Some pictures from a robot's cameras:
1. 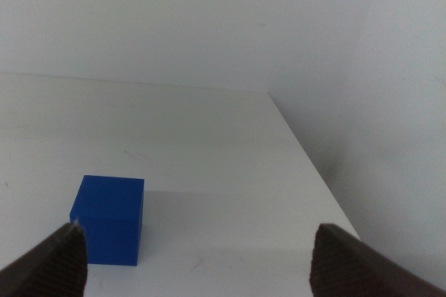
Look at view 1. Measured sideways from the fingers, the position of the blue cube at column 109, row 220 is 5.8 cm left.
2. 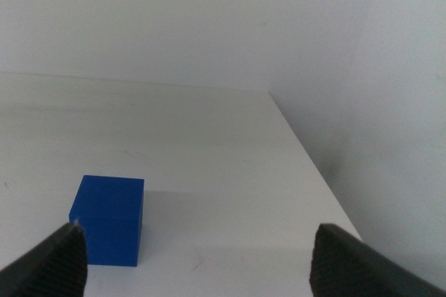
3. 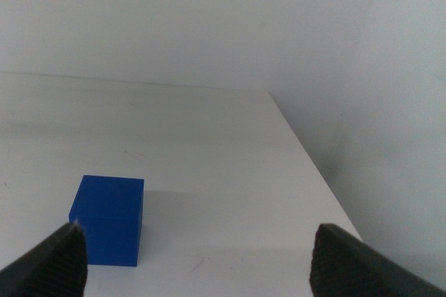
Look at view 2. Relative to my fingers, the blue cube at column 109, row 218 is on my left.
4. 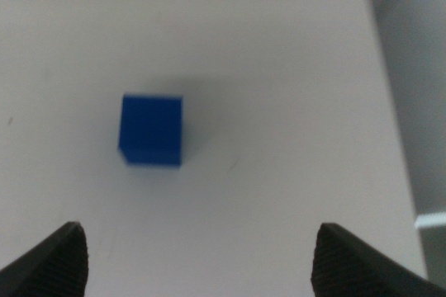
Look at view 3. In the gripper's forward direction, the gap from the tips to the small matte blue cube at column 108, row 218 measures 13.3 cm.
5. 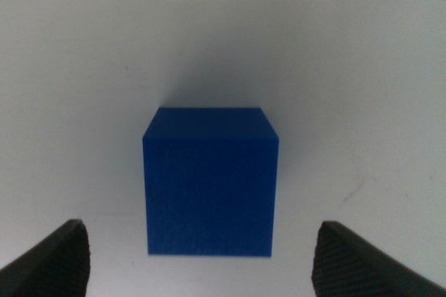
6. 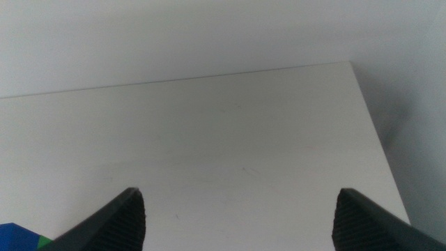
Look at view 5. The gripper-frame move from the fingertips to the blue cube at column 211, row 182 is 0.5 cm right, 1.3 cm up and 2.5 cm forward.
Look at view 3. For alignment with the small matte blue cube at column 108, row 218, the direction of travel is left.
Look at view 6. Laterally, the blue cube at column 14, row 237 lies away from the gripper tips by 24.8 cm left.
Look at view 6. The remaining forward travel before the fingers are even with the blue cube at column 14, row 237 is 19.7 cm.
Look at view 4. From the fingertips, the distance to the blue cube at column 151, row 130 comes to 18.7 cm.
